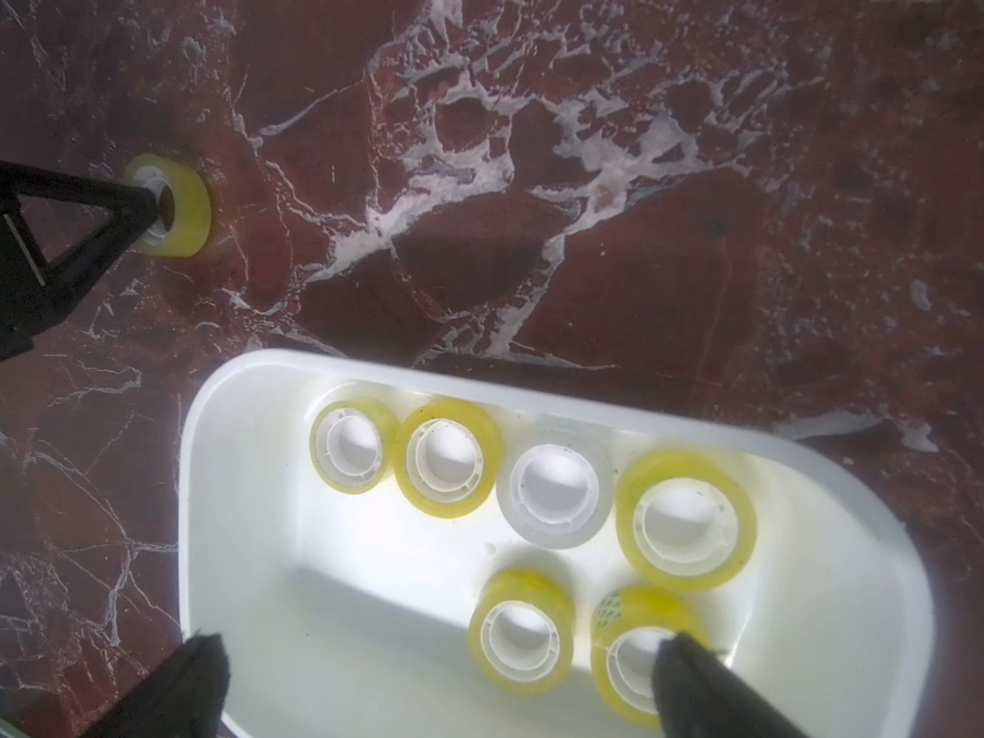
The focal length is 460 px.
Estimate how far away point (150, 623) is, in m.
0.308
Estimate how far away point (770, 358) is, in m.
0.173
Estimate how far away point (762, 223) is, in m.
0.168
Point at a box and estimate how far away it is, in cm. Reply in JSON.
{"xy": [200, 449], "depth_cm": 18.7}
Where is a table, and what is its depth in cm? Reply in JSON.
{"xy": [713, 246], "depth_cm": 17.4}
